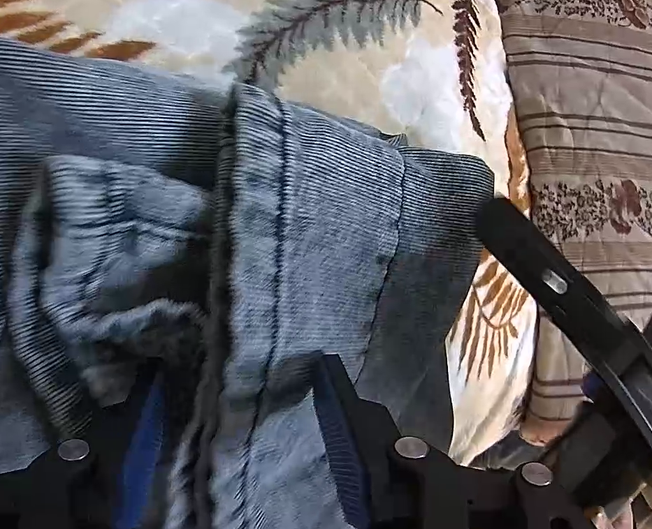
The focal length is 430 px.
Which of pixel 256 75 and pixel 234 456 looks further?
pixel 256 75

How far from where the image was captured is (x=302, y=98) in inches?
6.95

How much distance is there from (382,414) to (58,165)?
0.095 metres

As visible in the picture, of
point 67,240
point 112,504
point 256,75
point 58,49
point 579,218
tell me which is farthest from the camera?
point 579,218

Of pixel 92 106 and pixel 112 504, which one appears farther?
pixel 92 106

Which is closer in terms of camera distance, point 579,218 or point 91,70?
point 91,70

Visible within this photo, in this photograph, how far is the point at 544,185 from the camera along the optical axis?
43.6 centimetres

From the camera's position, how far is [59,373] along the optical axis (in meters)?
0.090

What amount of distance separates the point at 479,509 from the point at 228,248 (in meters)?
0.082

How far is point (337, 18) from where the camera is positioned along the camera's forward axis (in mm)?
196

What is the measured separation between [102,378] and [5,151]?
0.209 ft

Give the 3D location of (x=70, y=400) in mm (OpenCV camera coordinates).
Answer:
(-63, 36, 92)

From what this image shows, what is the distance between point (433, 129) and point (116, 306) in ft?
0.695

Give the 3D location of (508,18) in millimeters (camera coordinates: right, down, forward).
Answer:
(235, -286, 426)

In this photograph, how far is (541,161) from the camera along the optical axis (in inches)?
17.25

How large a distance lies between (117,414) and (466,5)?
0.381 metres

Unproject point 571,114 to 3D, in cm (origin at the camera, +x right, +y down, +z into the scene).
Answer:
(29.6, -16.6, 42.4)

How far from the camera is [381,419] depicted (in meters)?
0.094

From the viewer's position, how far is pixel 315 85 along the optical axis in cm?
18.2

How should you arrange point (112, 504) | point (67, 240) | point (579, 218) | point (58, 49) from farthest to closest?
1. point (579, 218)
2. point (58, 49)
3. point (67, 240)
4. point (112, 504)

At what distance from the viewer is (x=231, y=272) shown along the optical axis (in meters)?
0.103

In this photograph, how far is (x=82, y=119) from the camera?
94 mm

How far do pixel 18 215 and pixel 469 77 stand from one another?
0.305 m
